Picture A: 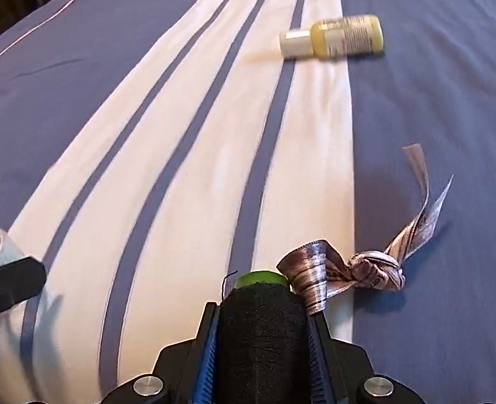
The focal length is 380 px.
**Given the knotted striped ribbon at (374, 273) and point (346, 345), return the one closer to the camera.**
point (346, 345)

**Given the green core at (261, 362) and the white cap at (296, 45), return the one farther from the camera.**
white cap

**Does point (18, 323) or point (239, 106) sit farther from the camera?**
point (239, 106)

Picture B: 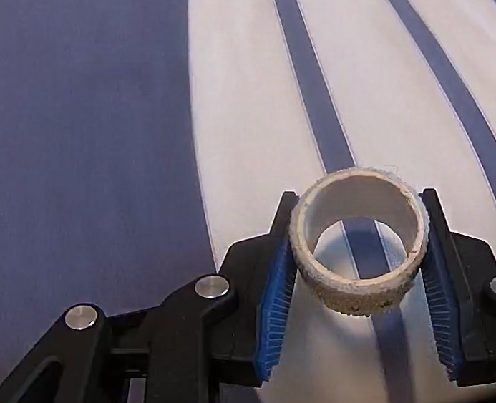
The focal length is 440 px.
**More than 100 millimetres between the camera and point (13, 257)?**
yes

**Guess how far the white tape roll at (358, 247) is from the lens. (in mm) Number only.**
135

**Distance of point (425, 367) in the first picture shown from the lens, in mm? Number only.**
118

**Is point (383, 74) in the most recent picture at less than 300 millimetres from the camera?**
yes

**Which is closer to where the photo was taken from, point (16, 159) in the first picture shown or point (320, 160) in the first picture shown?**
point (320, 160) in the first picture shown

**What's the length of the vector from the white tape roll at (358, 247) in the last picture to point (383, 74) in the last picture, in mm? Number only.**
71

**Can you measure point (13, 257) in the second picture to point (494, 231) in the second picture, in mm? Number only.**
169

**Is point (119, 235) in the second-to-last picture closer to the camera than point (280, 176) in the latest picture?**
no

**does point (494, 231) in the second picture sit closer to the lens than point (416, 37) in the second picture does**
yes

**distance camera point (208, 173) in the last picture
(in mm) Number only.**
152

